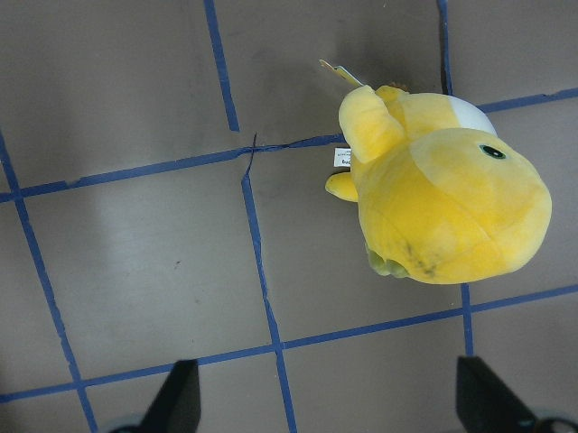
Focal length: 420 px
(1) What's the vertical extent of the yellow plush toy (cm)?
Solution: about 22.5 cm
